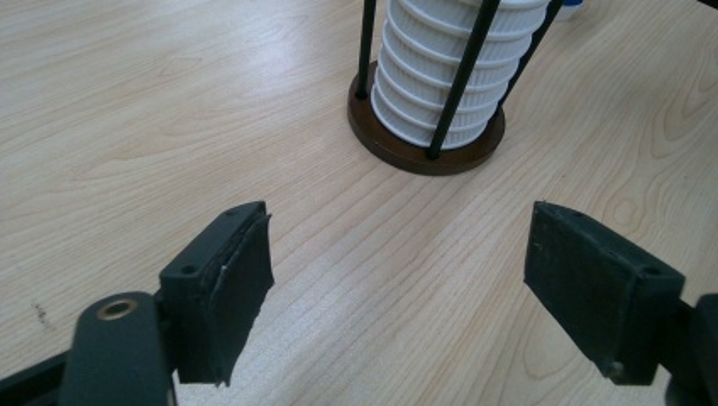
Measured from the camera, pixel <22, 32> is 10.0 in away.
From the lens, pixel <112, 315> is about 2.5 in away.
The range from the camera to pixel <698, 46> is 14.0 in.
The depth of pixel <647, 198> is 9.3 in.
From pixel <715, 200> to pixel <647, 198> it is 2.0 in.
Pixel <17, 112> sits 8.4 in from the camera.
Checking pixel <519, 256> against pixel <715, 200>, the farther from the camera turns out to be pixel <715, 200>.
